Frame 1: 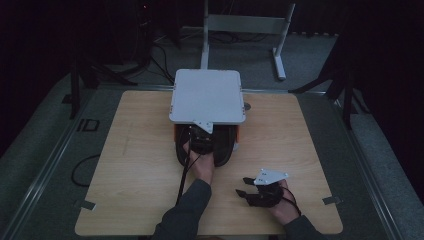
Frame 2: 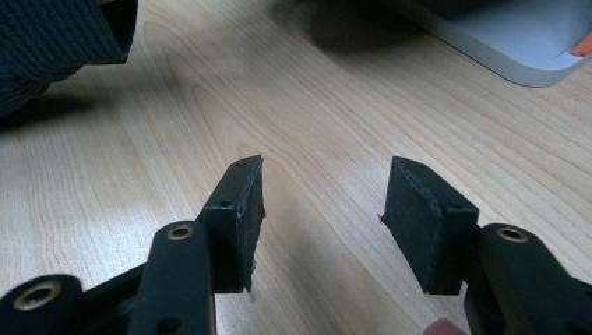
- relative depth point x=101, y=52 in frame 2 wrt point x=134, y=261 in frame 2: 2.6 cm.
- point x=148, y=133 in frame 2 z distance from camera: 16.8 cm.
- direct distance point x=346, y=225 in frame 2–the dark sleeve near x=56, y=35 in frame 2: 16.2 cm.
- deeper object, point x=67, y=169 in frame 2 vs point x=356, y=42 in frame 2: Point x=356, y=42 in frame 2.
